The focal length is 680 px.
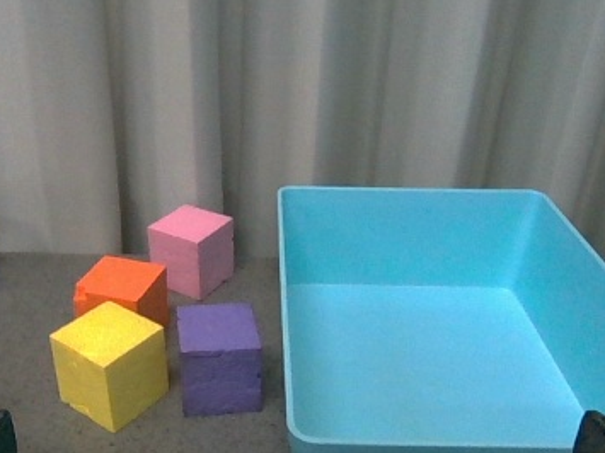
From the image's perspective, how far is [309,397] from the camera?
51.6cm

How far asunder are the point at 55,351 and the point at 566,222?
423 mm

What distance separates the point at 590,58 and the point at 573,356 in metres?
0.290

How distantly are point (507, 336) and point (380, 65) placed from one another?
29.2 cm

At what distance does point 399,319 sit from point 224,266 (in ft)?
0.582

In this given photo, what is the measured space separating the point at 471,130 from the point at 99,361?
438 millimetres

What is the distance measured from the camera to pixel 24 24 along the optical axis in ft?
1.950

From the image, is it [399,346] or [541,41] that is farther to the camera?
[541,41]

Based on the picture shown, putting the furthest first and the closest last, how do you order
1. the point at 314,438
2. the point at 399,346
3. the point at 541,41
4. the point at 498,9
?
the point at 541,41 > the point at 498,9 > the point at 399,346 > the point at 314,438

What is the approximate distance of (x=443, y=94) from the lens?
0.689 meters

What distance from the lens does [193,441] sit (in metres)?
0.465

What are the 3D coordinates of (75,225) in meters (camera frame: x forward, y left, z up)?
(0.689, 0.236, 0.001)

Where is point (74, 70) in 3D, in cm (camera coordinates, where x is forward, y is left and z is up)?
(62.3, 21.3, 14.5)

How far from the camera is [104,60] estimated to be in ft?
2.114

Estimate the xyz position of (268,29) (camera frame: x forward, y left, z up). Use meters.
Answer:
(0.667, 0.034, 0.188)

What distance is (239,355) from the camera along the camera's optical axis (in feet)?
1.541

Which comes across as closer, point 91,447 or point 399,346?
point 91,447

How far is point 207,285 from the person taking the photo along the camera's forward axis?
650mm

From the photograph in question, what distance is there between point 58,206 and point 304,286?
263 millimetres

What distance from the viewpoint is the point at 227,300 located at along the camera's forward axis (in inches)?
25.57

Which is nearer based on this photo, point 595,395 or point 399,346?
point 595,395

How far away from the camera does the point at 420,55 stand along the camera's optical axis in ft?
2.263

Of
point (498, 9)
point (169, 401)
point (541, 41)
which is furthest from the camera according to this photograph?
point (541, 41)
